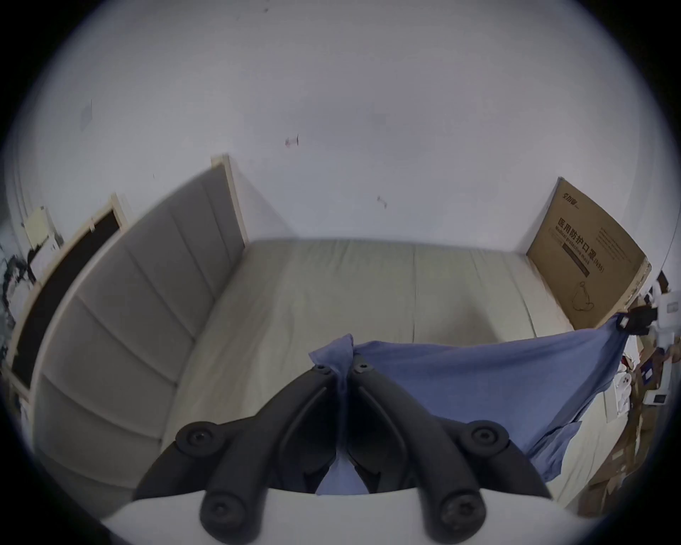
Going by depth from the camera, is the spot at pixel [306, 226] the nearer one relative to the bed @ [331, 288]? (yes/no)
no
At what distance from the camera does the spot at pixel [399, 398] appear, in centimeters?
6.7 cm
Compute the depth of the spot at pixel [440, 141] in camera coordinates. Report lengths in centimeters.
55.6 cm
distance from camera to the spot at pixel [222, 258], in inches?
25.2 in
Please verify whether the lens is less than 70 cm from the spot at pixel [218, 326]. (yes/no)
yes
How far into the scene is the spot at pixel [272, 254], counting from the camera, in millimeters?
771 mm
